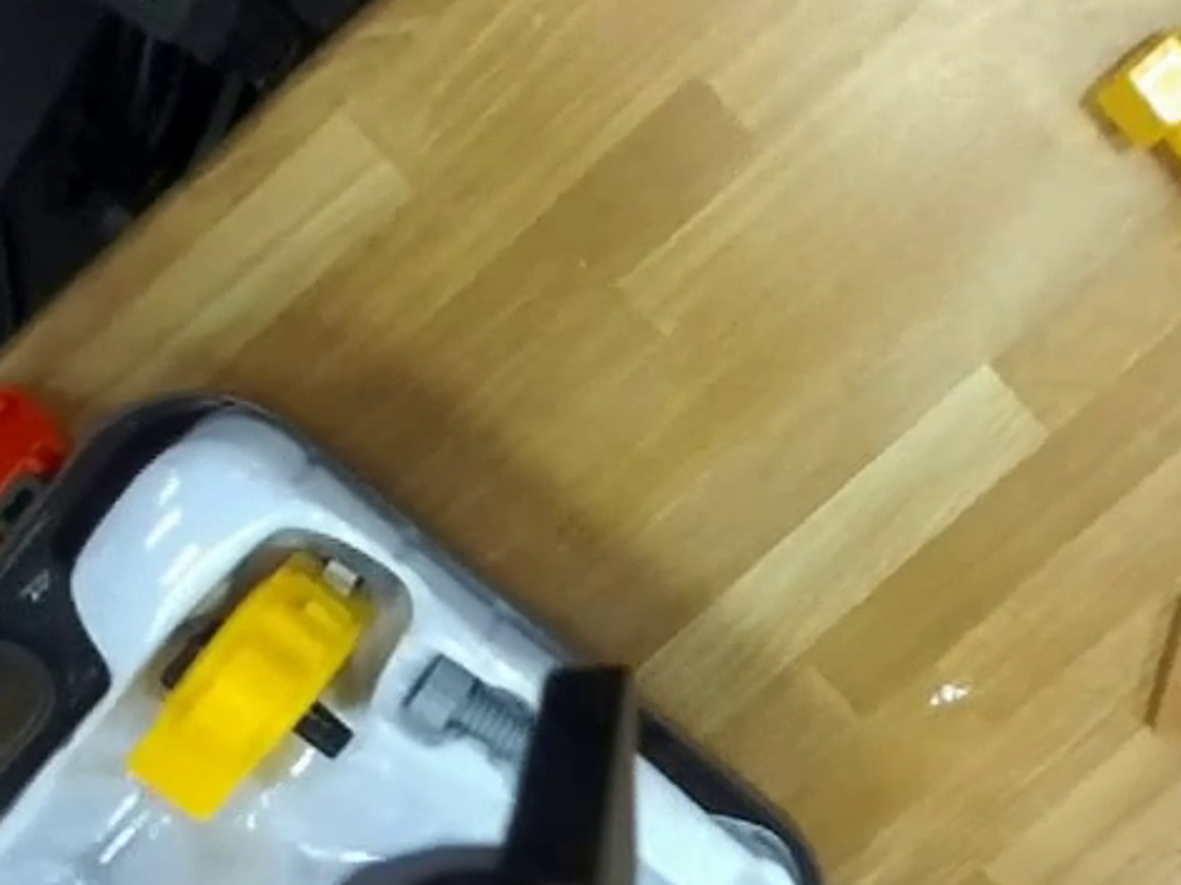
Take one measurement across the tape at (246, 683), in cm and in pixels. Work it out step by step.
Actual size: about 6.7 cm
Opposite edges: (163, 798), (357, 588)
Size in the image = sqrt((357 - 163)^2 + (798 - 588)^2) = 286 px
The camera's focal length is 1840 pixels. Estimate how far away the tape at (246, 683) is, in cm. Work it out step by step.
Depth = focal length * actual size / size in the image = 1840 * 6.7 / 286 = 43.1 cm
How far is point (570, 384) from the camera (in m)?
0.482
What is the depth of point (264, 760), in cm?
45.8
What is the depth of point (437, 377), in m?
0.479
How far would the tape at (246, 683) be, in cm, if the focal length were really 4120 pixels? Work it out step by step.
Depth = focal length * actual size / size in the image = 4120 * 6.7 / 286 = 96.5 cm
